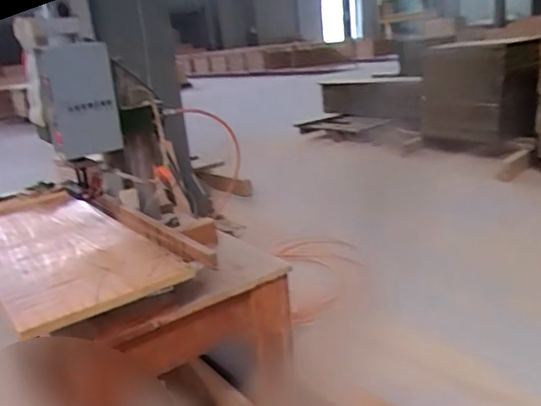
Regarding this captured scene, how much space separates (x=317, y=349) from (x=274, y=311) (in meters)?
0.566

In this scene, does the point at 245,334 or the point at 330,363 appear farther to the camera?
the point at 330,363

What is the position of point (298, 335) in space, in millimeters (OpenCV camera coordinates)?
(96, 450, 1774)

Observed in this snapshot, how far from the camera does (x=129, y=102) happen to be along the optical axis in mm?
1295

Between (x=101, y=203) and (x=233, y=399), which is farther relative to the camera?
(x=101, y=203)

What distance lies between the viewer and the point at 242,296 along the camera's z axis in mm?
1190

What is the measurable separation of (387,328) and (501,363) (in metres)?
0.347

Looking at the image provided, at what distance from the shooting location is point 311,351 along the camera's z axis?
173.2cm

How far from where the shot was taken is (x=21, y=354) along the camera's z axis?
4.625ft

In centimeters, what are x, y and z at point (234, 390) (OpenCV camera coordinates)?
(-8.5, 44.2, 123.0)

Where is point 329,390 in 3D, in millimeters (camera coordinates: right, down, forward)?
(179, 570, 1593)

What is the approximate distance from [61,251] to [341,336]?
93.2 cm

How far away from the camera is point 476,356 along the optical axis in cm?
143.7

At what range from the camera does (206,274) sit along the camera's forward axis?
3.906 feet

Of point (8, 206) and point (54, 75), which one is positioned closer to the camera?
point (54, 75)

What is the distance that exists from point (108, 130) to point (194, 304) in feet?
1.372

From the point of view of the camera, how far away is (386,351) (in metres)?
1.578

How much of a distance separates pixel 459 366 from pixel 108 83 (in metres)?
1.148

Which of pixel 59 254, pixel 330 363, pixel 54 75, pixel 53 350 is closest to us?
pixel 54 75

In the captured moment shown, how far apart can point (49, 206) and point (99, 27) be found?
3.359 feet

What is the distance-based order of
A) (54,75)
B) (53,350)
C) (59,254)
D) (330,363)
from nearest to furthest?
(54,75) < (59,254) < (53,350) < (330,363)

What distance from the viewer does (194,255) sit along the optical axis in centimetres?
105.4

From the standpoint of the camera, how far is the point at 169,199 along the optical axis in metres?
1.368
